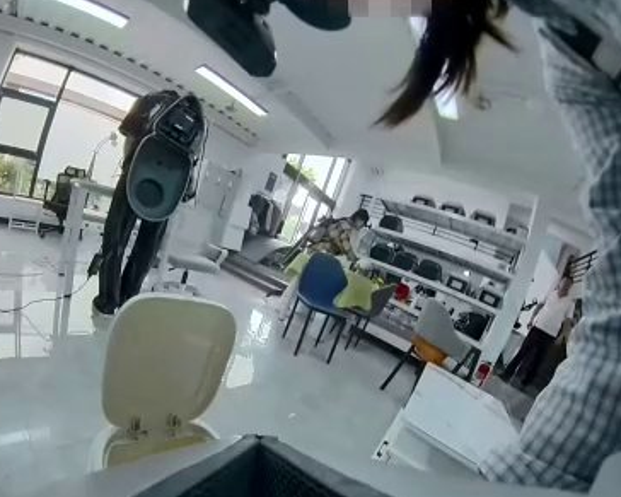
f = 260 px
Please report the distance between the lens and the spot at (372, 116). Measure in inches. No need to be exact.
140 in
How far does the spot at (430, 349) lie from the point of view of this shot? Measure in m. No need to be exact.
1.61 m
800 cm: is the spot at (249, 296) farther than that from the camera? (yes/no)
no
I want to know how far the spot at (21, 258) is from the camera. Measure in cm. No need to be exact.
143 cm
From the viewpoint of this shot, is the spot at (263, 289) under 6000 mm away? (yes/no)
yes
